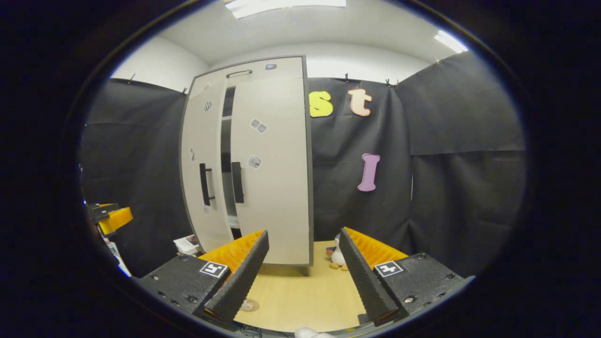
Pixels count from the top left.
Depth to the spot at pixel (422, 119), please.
Estimated at 0.704 meters.
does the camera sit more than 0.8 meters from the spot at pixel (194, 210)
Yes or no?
No.
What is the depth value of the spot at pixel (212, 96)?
The camera is 0.416 meters from the spot at pixel (212, 96).
